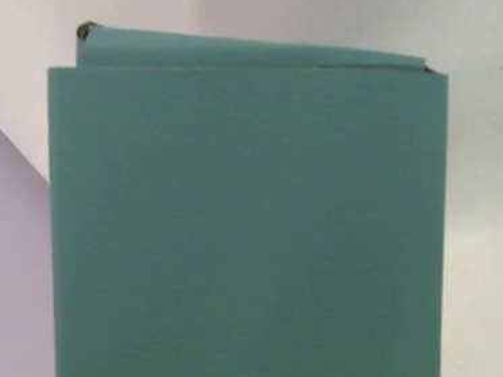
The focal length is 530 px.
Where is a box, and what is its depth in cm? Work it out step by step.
Location: (248, 272)
Edges: (54, 288), (441, 288)
Apparent span = 441 − 54 = 387 px
Actual span ≈ 4.1 cm
Distance from the camera = focal length × actual span ÷ apparent span = 530 × 4.1 ÷ 387 = 5.6 cm
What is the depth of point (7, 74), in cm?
49.7
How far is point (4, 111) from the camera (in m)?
0.605
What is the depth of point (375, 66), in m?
0.056
